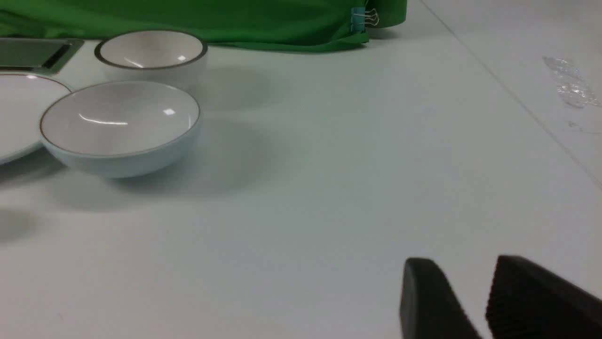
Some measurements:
Is it the case that pixel x=74, y=325 lies farther from the camera than pixel x=33, y=235?
Answer: no
What's the depth of pixel x=493, y=241 in this frame (cm)?
Answer: 33.2 cm
Quick sanity check: pixel x=71, y=118 more than 20 cm out from the camera?
Answer: yes
Pixel x=495, y=81: less than 30 cm from camera?
Answer: no
Pixel x=502, y=67 and pixel x=51, y=223: which of them is farther from the lens?
Answer: pixel x=502, y=67
